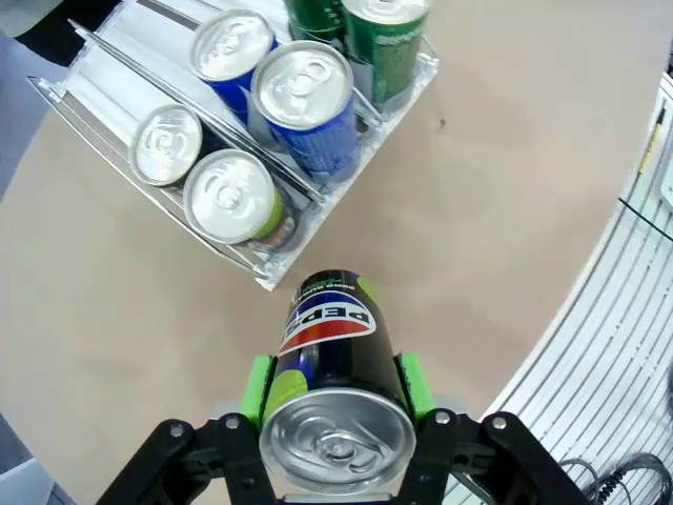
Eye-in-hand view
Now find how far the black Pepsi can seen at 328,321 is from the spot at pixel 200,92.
roughly 0.295 m
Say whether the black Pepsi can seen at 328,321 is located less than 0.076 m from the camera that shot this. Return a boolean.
false
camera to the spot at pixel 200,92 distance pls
roughly 0.329 m
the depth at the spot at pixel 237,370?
roughly 0.324 m
